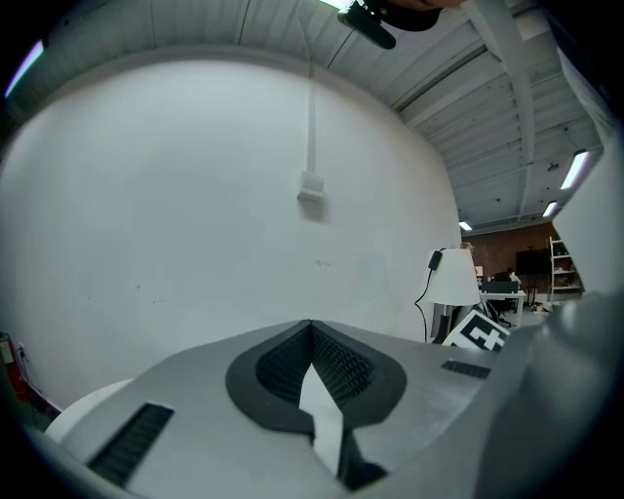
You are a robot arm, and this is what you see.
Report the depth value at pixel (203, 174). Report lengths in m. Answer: 0.373 metres.
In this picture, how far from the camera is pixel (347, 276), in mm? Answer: 544 millimetres.
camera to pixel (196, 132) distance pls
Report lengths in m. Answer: 0.360 metres.
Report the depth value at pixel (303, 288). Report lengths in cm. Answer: 47.1 centimetres.
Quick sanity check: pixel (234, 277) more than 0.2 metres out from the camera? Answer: Yes.
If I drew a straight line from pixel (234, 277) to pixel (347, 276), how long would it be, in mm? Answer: 390 millimetres.
